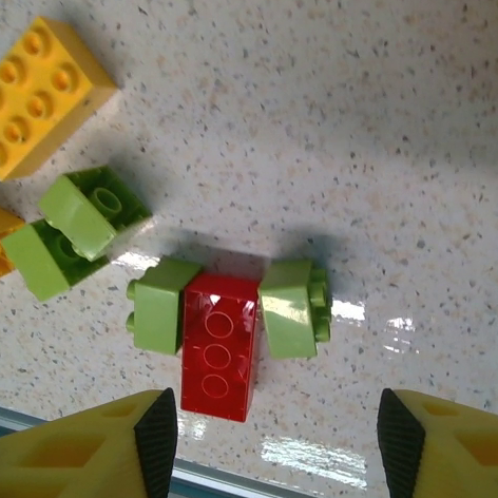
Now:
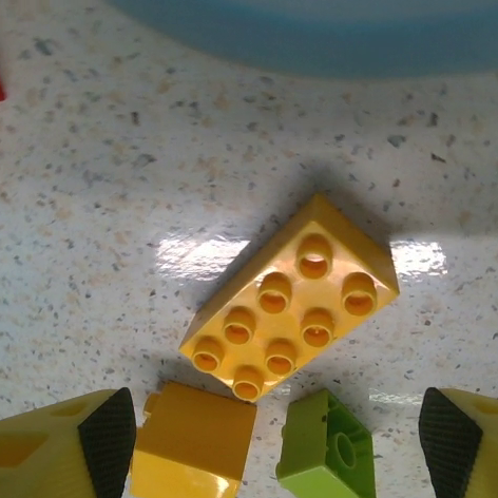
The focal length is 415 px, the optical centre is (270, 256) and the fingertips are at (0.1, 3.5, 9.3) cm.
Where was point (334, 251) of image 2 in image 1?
[52, 43]
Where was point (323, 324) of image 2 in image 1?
[40, 99]
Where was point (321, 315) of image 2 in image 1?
[42, 96]
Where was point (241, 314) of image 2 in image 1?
out of view
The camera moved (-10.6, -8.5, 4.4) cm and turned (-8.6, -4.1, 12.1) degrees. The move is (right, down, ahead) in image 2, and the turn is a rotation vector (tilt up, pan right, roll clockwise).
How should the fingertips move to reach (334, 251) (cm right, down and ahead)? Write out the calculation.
Same point in image 1: (52, 43)
Lens distortion: small
Corrected for the turn = (52, 43) rotated by (8.6, 4.1, -12.1) degrees = (25, 20)
Shift in x = 25 − 334 = -309 px
Pixels from centre = 25 − 270 = -245 px
Depth = (focal length × move right − pixels from centre × move ahead) / shift = (415 × (-10.6) − (-245) × 4.4) / (-309) = (-4399 − (-1078)) / (-309) = -3321 / (-309) = 10.7 cm
Right of the camera = (x − centre x) × depth / focal length = (334 − 270) × 10.7 / 415 = 1.7 cm
Down from the camera = (y − centre y) × depth / focal length = (251 − 256) × 10.7 / 415 = -0.1 cm
Offset = (right, down, depth) − fingertips = (1.7, -0.1, 10.7) − (0.1, 3.5, 9.3) = (1.6, -3.6, 1.4) cm
Would the fingertips close on that exact spot? no
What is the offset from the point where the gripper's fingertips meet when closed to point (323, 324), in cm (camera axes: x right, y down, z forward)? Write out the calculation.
Same point in image 1: (40, 99)
Lens distortion: small
Corrected for the turn = (40, 99) rotated by (8.6, 4.1, -12.1) degrees = (30, 83)
Shift in x = 30 − 323 = -293 px
Pixels from centre = 30 − 270 = -240 px
Depth = (focal length × move right − pixels from centre × move ahead) / shift = (415 × (-10.6) − (-240) × 4.4) / (-293) = (-4399 − (-1056)) / (-293) = -3343 / (-293) = 11.4 cm
Right of the camera = (x − centre x) × depth / focal length = (323 − 270) × 11.4 / 415 = 1.5 cm
Down from the camera = (y − centre y) × depth / focal length = (324 − 256) × 11.4 / 415 = 1.9 cm
Offset = (right, down, depth) − fingertips = (1.5, 1.9, 11.4) − (0.1, 3.5, 9.3) = (1.4, -1.6, 2.1) cm
Would the fingertips close on that exact spot? no
